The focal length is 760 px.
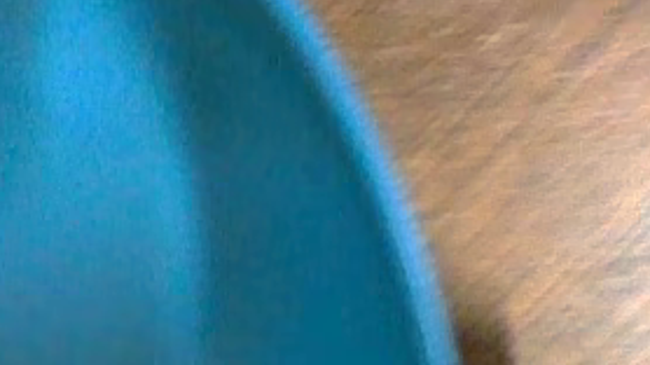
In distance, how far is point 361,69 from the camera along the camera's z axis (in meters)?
0.126

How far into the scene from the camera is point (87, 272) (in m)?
0.132

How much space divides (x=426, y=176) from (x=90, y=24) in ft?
0.205

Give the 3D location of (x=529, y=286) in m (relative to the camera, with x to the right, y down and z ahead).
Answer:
(0.034, 0.017, 0.126)

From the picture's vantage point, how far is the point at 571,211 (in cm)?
12.4

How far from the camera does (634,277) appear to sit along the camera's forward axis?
12.4cm

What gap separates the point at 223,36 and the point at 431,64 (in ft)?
0.113

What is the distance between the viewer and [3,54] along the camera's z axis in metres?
0.130

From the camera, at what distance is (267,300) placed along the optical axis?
12.7 cm

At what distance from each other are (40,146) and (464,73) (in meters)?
0.073

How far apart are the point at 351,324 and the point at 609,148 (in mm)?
50

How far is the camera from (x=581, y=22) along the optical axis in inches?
4.83

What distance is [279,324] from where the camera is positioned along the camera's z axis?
126mm

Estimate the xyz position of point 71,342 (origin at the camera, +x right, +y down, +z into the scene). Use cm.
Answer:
(-4.5, 2.8, 13.3)

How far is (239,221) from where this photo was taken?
0.417ft

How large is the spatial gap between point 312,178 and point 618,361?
0.058 metres

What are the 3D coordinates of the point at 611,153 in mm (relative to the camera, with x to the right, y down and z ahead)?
(46, -5, 123)
